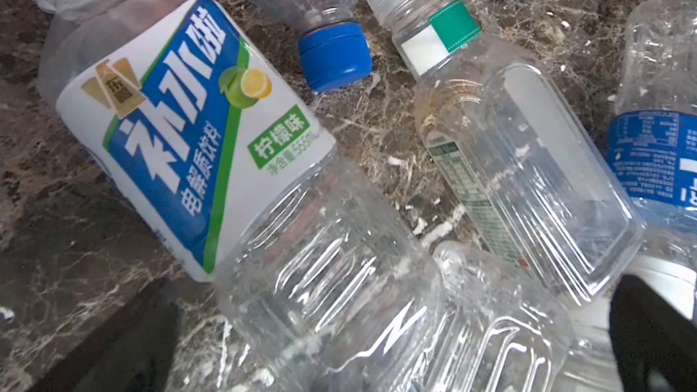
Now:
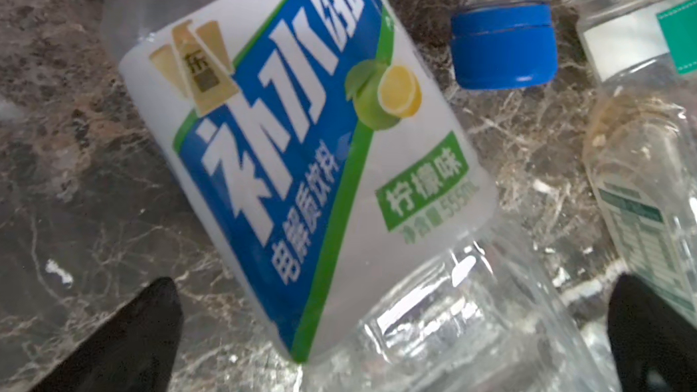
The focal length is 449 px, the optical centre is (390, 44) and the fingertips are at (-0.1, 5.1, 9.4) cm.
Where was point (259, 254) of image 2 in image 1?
[172, 199]
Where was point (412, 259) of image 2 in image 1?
[277, 185]
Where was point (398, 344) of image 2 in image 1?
[277, 243]
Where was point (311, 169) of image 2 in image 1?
[202, 139]
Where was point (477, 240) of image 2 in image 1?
[322, 168]
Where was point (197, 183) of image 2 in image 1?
[123, 166]
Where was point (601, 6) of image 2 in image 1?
[400, 20]
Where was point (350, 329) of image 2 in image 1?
[241, 236]
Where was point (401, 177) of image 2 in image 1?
[263, 134]
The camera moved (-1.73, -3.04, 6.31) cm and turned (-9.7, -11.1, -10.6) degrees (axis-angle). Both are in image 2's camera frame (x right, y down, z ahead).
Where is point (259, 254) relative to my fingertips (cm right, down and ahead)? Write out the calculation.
Same point in image 1: (172, 199)
Lens distortion: small
With the camera's turn undone = (172, 199) rotated by (9.7, 11.1, 10.6) degrees = (261, 80)
Shift in y = 80 - 254 = -174 px
Pixels from centre = 80 - 44 = 36 px
Depth = (focal length * move down - pixels from centre * move ahead) / shift = (449 * (-3.04) - 36 * 6.31) / (-174) = (-1364.96 - 227.16) / (-174) = -1592.12 / (-174) = 9.2 cm
Right of the camera: about -2.7 cm
Down from the camera: about 4.0 cm
Offset = (right, down, depth) - fingertips = (-2.7, 4.0, 9.2) - (-0.1, 5.1, 9.4) = (-2.6, -1.1, -0.2) cm
If I closed now, would that point be between the fingertips? maybe
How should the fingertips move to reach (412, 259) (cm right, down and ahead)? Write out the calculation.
Same point in image 1: (277, 185)
Lens distortion: small
With the camera's turn undone = (277, 185) rotated by (9.7, 11.1, 10.6) degrees = (353, 88)
Shift in y = 88 - 259 = -171 px
Pixels from centre = 88 - 44 = 44 px
Depth = (focal length * move down - pixels from centre * move ahead) / shift = (449 * (-3.04) - 44 * 6.31) / (-171) = (-1364.96 - 277.64) / (-171) = -1642.6 / (-171) = 9.6 cm
Right of the camera: about 0.5 cm
Down from the camera: about 4.3 cm
Offset = (right, down, depth) - fingertips = (0.5, 4.3, 9.6) - (-0.1, 5.1, 9.4) = (0.6, -0.8, 0.2) cm
If I closed now, would that point be between the fingertips? maybe
